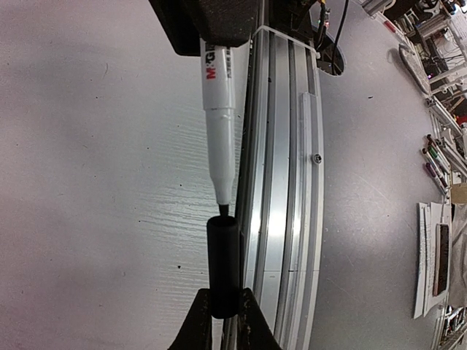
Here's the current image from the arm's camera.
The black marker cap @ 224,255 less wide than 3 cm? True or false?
True
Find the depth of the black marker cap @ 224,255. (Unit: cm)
7.9 cm
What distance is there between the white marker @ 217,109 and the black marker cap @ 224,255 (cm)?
4.7 cm
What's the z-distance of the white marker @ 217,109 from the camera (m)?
0.069 m
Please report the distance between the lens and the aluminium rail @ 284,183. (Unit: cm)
24.6 cm
